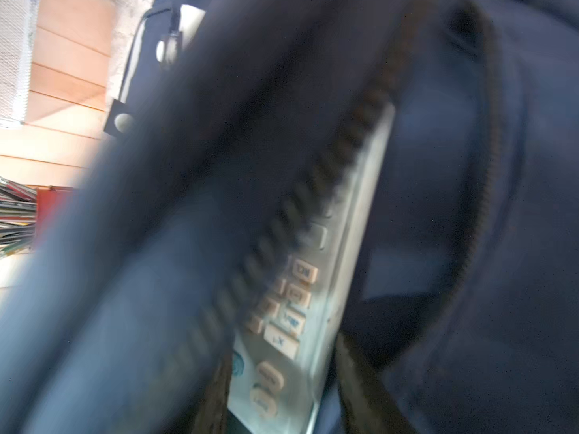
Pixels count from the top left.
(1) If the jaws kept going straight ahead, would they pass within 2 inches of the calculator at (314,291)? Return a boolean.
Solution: true
